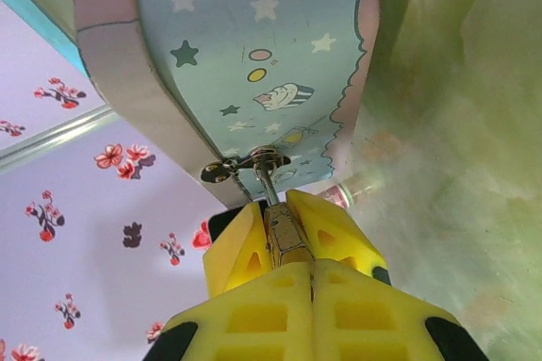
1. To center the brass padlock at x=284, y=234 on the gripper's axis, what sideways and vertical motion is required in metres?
Left 0.008 metres, up 0.002 metres.
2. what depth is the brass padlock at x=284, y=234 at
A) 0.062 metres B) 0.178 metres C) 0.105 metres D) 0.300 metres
C)
